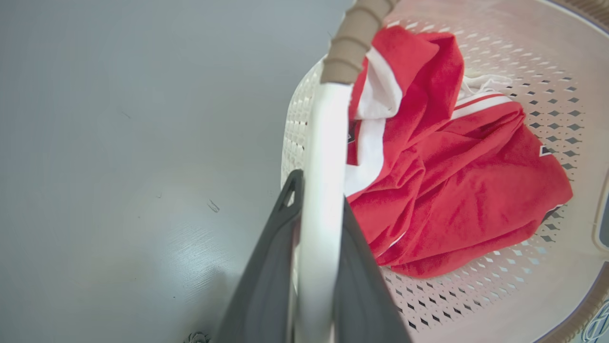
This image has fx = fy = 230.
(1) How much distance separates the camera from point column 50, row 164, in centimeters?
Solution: About 33.1cm.
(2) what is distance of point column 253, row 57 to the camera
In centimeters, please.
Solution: Depth: 33.2cm.
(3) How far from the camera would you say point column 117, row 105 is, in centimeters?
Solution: I'd estimate 34.4cm.
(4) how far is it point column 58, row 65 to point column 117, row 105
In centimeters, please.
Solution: approx 9.8cm
